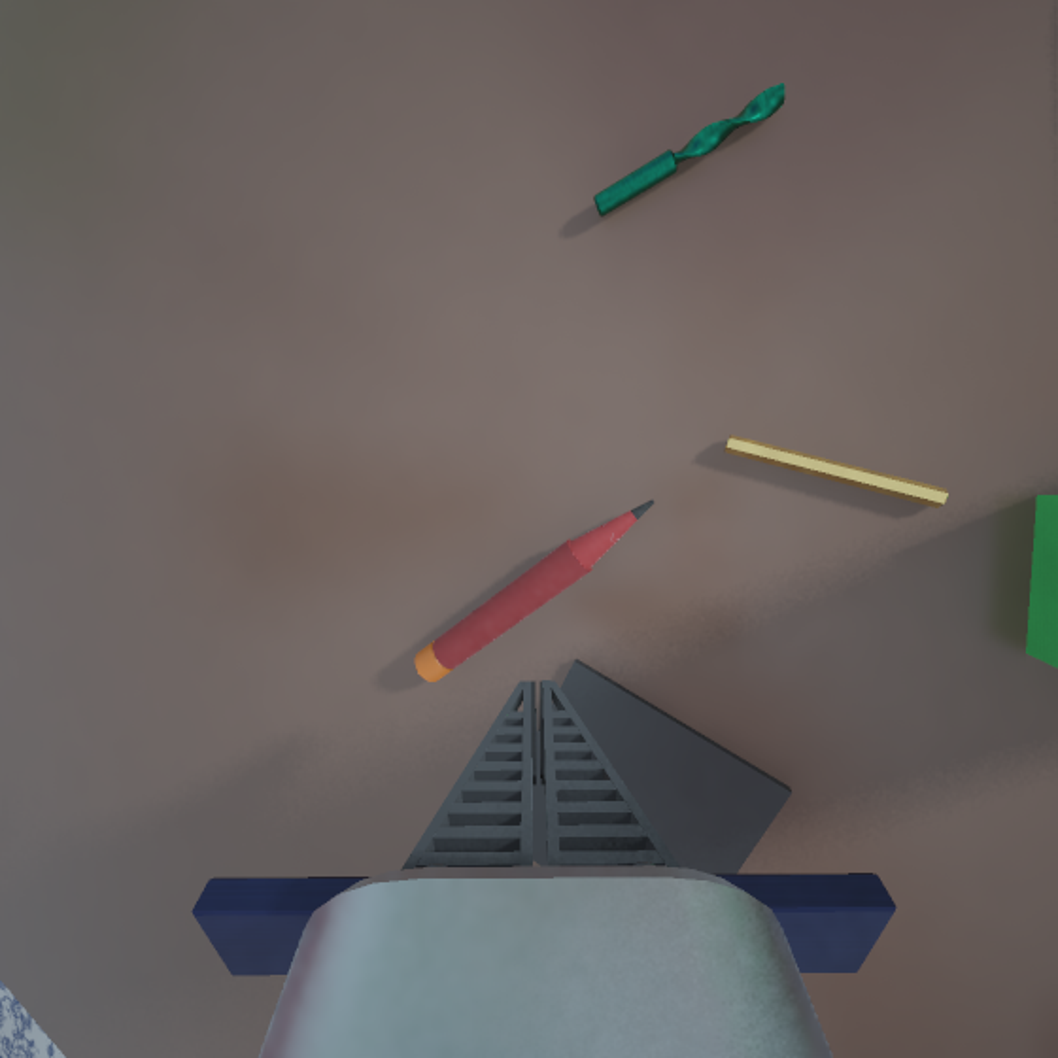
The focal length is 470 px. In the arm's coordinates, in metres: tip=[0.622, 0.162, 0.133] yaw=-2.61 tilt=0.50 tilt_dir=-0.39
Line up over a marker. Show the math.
Marker: pixel (522, 597)
Where the gripper would land: (586, 624)
Error right in the picture ≈ -0.024 m
Error up in the picture ≈ 0.014 m
Picture right, in the arm's axes = (cos(yaw), sin(yaw)) = (cos(-2.61), sin(-2.61)) = (-0.862, -0.507)
Picture up, in the arm's axes = (-sin(yaw), cos(yaw)) = (0.507, -0.862)
Move = error right * picture right + error up * picture up = -0.024 * (-0.862, -0.507) + 0.014 * (0.507, -0.862) = (0.028, 0.000) m
Goal = tip + move = (0.622, 0.162) + (0.028, 0.000) = (0.650, 0.162) m
Distance to move = sqrt(0.028^2 + 0.000^2) = 0.028 m
Already lined up (within 0.02 m)? 0.028 >= 0.02, so no
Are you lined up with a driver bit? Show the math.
Driver bit: pixel (837, 471)
Where the gripper would land: (586, 624)
Error right in the picture ≈ 0.095 m
Error up in the picture ≈ 0.065 m
Picture right, in the arm's axes = (cos(yaw), sin(yaw)) = (cos(-2.61), sin(-2.61)) = (-0.862, -0.507)
Picture up, in the arm's axes = (-sin(yaw), cos(yaw)) = (0.507, -0.862)
Move = error right * picture right + error up * picture up = 0.095 * (-0.862, -0.507) + 0.065 * (0.507, -0.862) = (-0.049, -0.104) m
Goal = tip + move = (0.622, 0.162) + (-0.049, -0.104) = (0.573, 0.058) m
Distance to move = sqrt((-0.049)^2 + (-0.104)^2) = 0.115 m
Lined up (within 0.02 m)? 0.115 >= 0.02, so no
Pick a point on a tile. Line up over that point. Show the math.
Tile: pixel (669, 777)
Where the gripper would land: (586, 624)
Error right in the picture ≈ 0.037 m
Error up in the picture ≈ -0.062 m
Picture right, in the arm's axes = (cos(yaw), sin(yaw)) = (cos(-2.61), sin(-2.61)) = (-0.862, -0.507)
Picture up, in the arm's axes = (-sin(yaw), cos(yaw)) = (0.507, -0.862)
Move = error right * picture right + error up * picture up = 0.037 * (-0.862, -0.507) + (-0.062) * (0.507, -0.862) = (-0.063, 0.035) m
Goal = tip + move = (0.622, 0.162) + (-0.063, 0.035) = (0.559, 0.197) m
Distance to move = sqrt((-0.063)^2 + 0.035^2) = 0.072 m
Already lined up (within 0.02 m)? 0.072 >= 0.02, so no
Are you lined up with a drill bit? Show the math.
Drill bit: pixel (692, 150)
Where the gripper would land: (586, 624)
Error right in the picture ≈ 0.044 m
Error up in the picture ≈ 0.188 m
Picture right, in the arm's axes = (cos(yaw), sin(yaw)) = (cos(-2.61), sin(-2.61)) = (-0.862, -0.507)
Picture up, in the arm's axes = (-sin(yaw), cos(yaw)) = (0.507, -0.862)
Move = error right * picture right + error up * picture up = 0.044 * (-0.862, -0.507) + 0.188 * (0.507, -0.862) = (0.057, -0.184) m
Goal = tip + move = (0.622, 0.162) + (0.057, -0.184) = (0.679, -0.022) m
Distance to move = sqrt(0.057^2 + (-0.184)^2) = 0.193 m
Lined up (within 0.02 m)? 0.193 >= 0.02, so no
